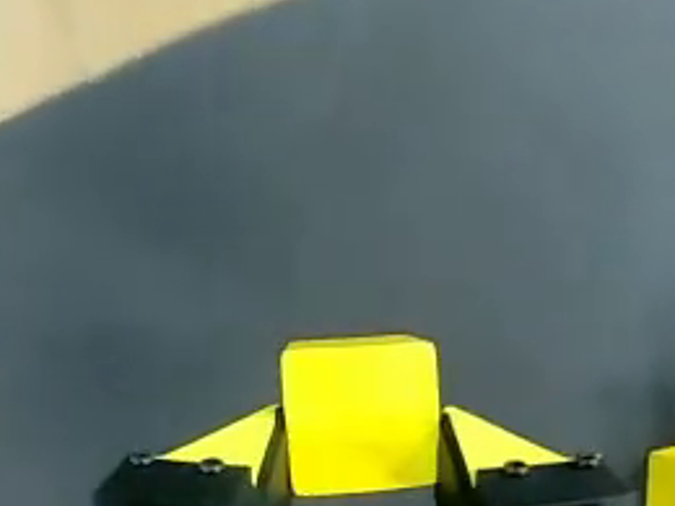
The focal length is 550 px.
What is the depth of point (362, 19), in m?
0.21
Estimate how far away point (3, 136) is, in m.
0.19
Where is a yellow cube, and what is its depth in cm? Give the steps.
Location: (356, 393)
Opposite edges: (287, 420), (440, 409)
Span in pixels = √((440 - 287)² + (420 - 409)²) = 153 px
Real span ≈ 3.2 cm
Depth = focal length · real span / span in pixels = 550 · 3.2 / 153 = 11.5 cm
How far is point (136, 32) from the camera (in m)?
1.02
